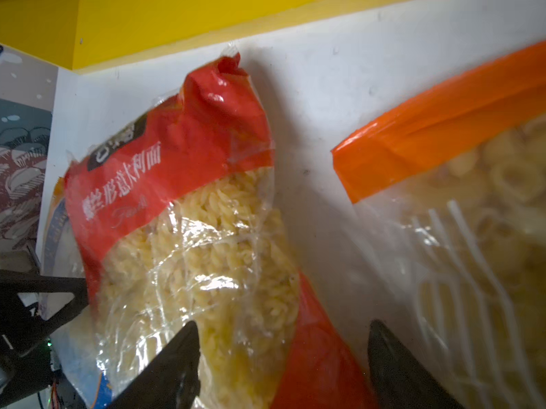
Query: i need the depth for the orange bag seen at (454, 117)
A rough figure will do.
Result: It's 7 centimetres away.
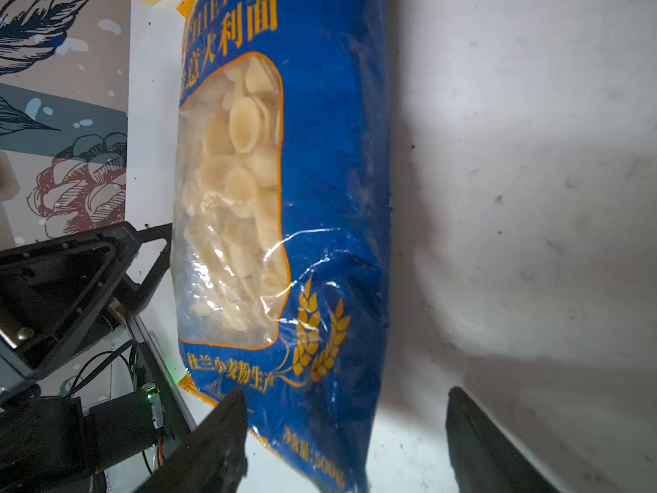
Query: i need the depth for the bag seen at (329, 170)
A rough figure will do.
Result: It's 10 centimetres away.
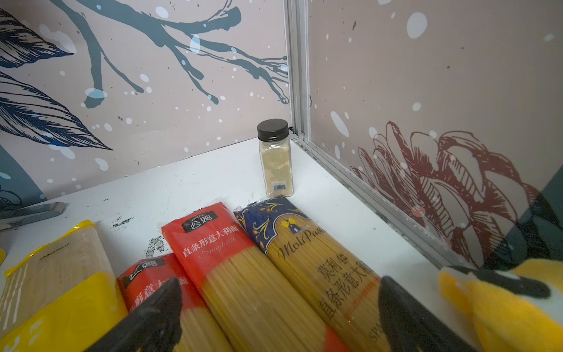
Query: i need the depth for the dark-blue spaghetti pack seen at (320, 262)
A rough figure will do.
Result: It's 19 centimetres away.
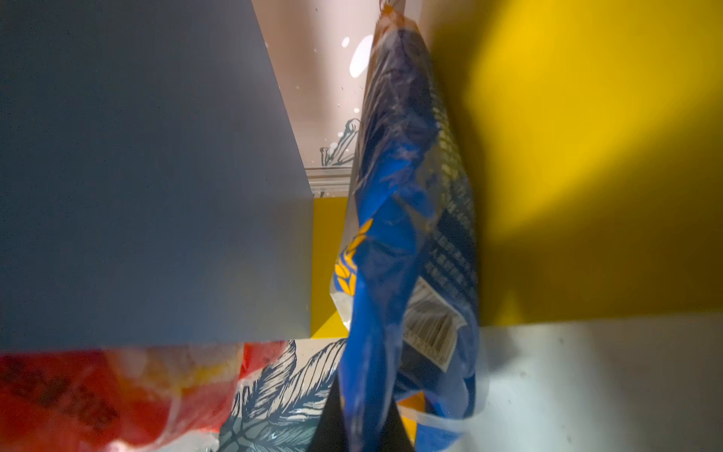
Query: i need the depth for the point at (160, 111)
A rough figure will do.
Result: It's 9 centimetres away.
